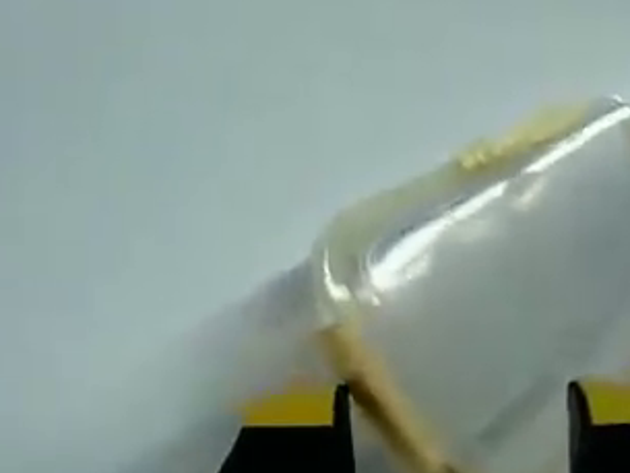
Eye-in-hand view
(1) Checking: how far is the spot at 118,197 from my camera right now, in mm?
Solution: 182 millimetres
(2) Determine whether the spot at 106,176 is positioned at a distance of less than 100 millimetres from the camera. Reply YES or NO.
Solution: NO
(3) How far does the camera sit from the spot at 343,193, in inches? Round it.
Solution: 8 inches
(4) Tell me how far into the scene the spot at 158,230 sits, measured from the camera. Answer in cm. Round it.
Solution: 18 centimetres
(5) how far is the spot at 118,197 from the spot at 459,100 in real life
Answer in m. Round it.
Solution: 0.19 metres
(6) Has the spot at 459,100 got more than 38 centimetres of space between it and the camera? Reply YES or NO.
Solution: NO
